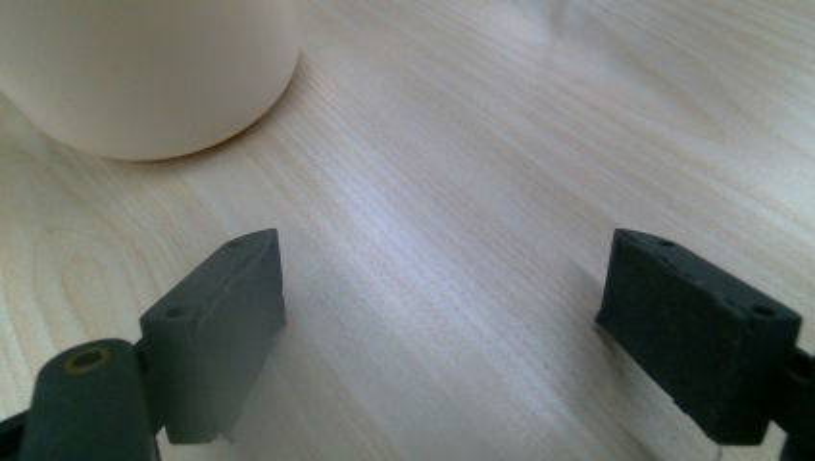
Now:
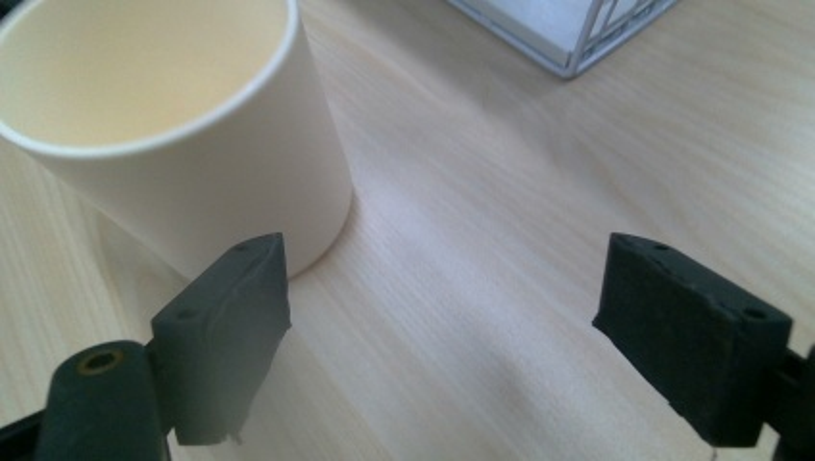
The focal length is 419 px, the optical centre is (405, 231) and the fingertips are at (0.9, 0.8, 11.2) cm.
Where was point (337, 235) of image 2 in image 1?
[274, 102]
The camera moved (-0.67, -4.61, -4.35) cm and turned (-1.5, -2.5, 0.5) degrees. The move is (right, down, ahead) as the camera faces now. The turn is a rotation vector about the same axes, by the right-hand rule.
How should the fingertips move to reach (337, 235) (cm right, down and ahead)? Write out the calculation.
Same point in image 1: (274, 102)
Lens distortion: small
Without the rotation = (274, 102) rotated by (1.5, 2.5, -0.5) degrees = (292, 93)
Shift in y = 93 - 235 = -142 px
Pixels from centre = 93 - 231 = -138 px
Depth = (focal length * move down - pixels from centre * move ahead) / shift = (419 * (-4.61) - (-138) * (-4.35)) / (-142) = (-1931.59 - 600.3) / (-142) = -2531.89 / (-142) = 17.8 cm
Right of the camera = (x - centre x) * depth / focal length = (337 - 405) * 17.8 / 419 = -2.9 cm
Down from the camera = (y - centre y) * depth / focal length = (235 - 231) * 17.8 / 419 = 0.2 cm
Offset = (right, down, depth) - fingertips = (-2.9, 0.2, 17.8) - (0.9, 0.8, 11.2) = (-3.8, -0.6, 6.6) cm
Is that point where the fingertips would close? no
